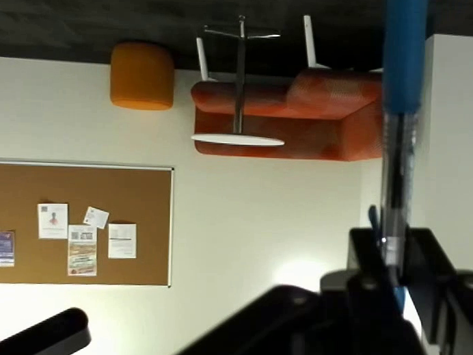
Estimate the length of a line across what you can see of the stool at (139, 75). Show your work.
Actual span ≈ 54.5 cm
Edge pixels: (110, 74), (174, 77)
Span in pixels = sqrt((174 - 110)^2 + (77 - 74)^2) = 64 px
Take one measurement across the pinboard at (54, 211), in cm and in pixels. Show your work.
Actual span ≈ 119.4 cm
Edge pixels: (52, 284), (56, 162)
Span in pixels = sqrt((56 - 52)^2 + (284 - 162)^2) = 122 px
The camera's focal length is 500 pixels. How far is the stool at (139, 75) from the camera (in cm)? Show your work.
Distance from the camera = focal length * actual span / span in pixels = 500 * 54.5 / 64 = 425.8 cm
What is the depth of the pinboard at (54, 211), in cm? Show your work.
Distance from the camera = focal length * actual span / span in pixels = 500 * 119.4 / 122 = 489.3 cm
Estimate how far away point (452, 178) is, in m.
3.647
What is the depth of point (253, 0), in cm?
294.0
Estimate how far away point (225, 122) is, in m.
4.729
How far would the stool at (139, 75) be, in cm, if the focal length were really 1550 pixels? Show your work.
Distance from the camera = focal length * actual span / span in pixels = 1550 * 54.5 / 64 = 1319.9 cm
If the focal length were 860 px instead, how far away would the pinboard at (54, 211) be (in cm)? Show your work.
Distance from the camera = focal length * actual span / span in pixels = 860 * 119.4 / 122 = 841.7 cm
